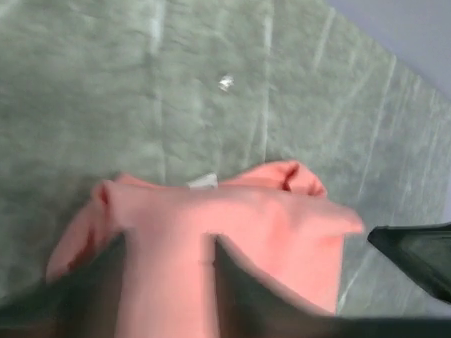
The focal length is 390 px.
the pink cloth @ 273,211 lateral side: Right.
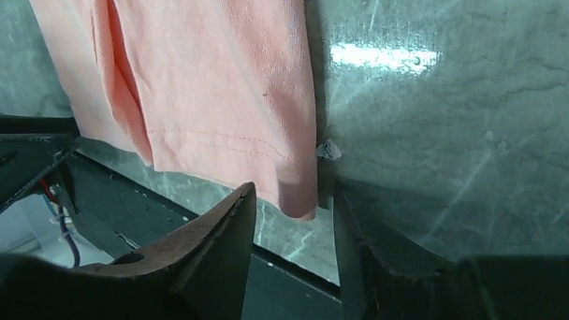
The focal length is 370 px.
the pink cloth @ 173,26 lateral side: Left.
